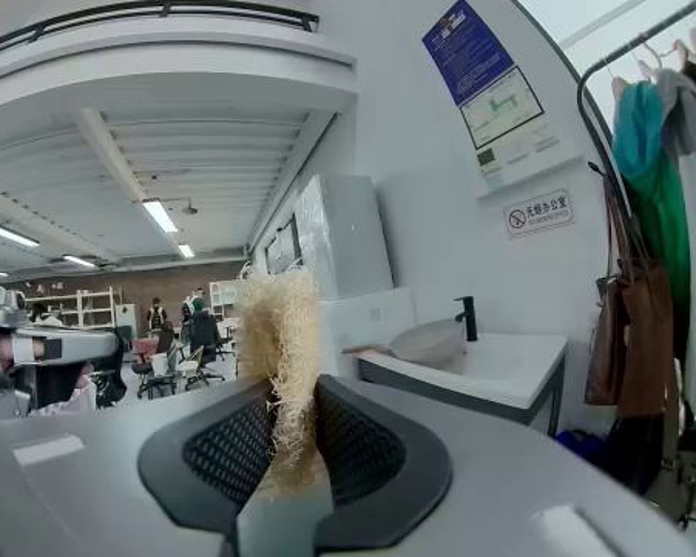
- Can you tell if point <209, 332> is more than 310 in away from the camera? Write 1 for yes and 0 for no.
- 0
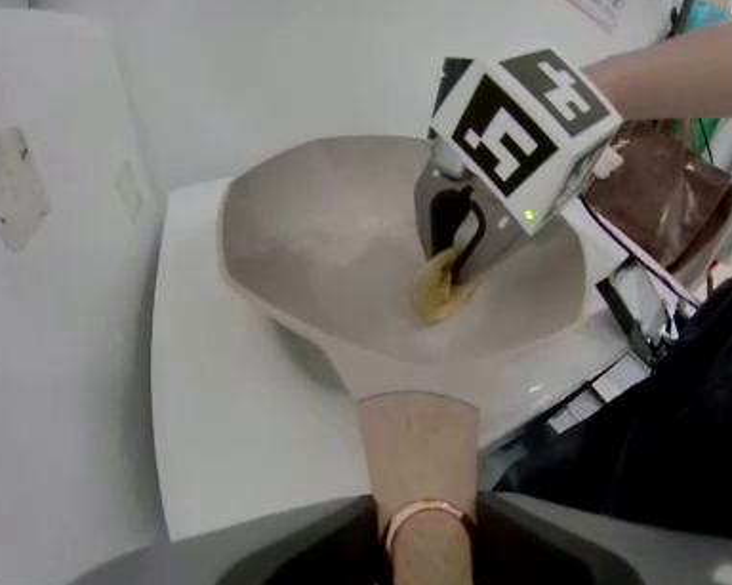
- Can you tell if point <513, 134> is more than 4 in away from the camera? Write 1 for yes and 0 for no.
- 1
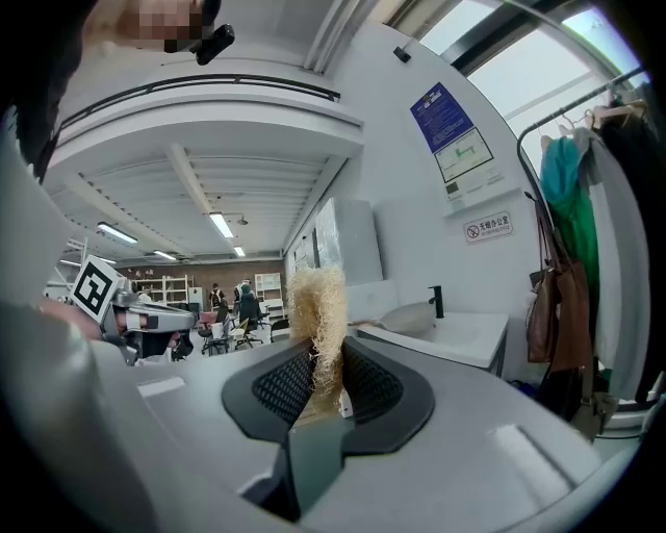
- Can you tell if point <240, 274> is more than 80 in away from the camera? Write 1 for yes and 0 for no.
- 1
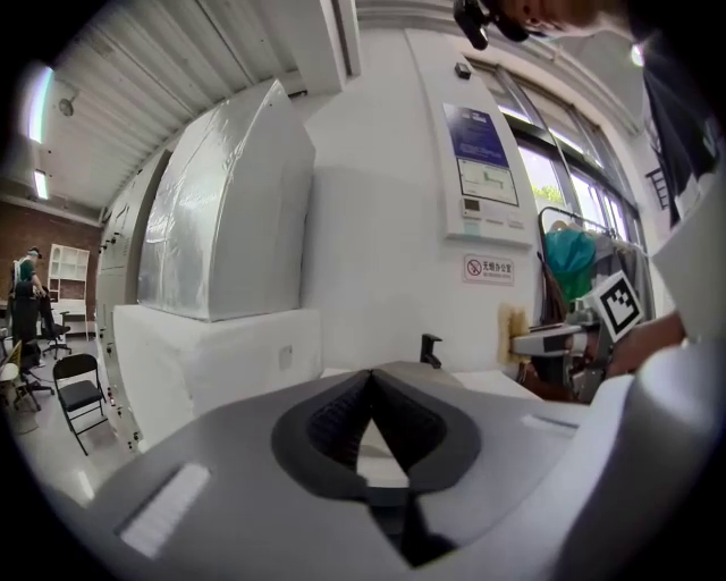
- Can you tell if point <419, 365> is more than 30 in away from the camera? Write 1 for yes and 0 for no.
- 0
